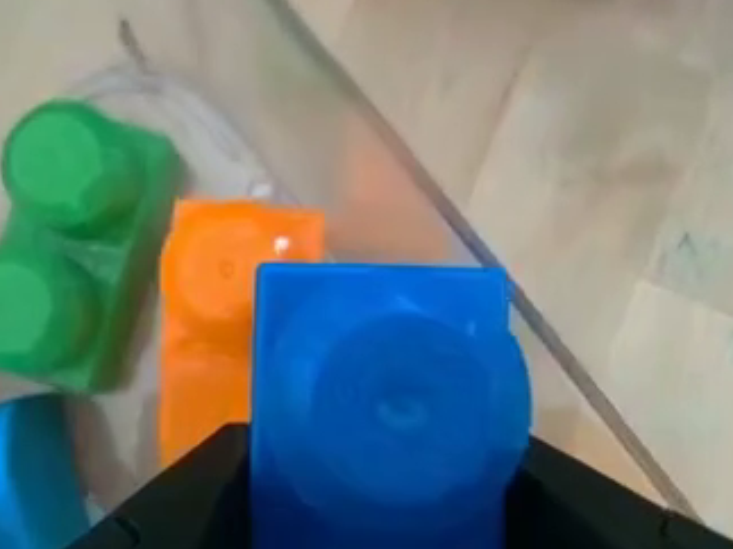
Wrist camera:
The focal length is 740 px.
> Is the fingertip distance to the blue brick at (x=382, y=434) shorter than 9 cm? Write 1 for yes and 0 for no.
1
